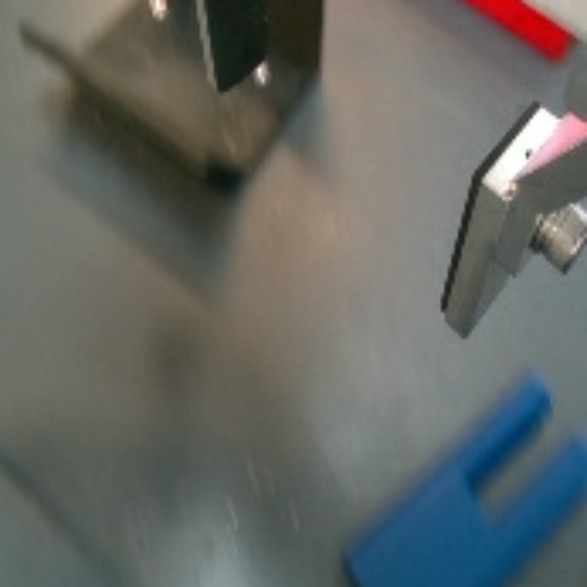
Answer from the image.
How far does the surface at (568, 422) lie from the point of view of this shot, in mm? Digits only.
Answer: 228
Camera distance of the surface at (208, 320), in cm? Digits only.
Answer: 24.7
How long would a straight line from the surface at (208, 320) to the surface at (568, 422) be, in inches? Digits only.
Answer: 6.5
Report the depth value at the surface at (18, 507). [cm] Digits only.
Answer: 20.0
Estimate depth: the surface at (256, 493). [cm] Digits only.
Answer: 21.6
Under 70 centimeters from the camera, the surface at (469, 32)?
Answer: Yes.
